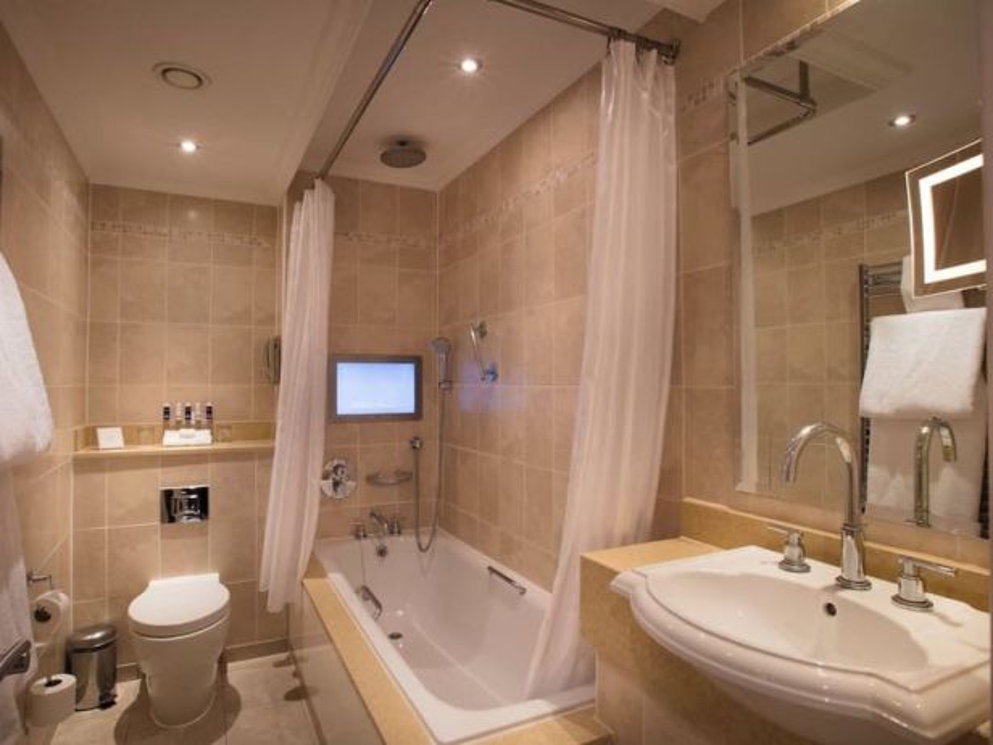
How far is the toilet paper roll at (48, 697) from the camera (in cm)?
173.0
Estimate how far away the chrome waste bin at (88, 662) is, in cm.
227.3
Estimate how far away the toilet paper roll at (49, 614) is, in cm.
176.2
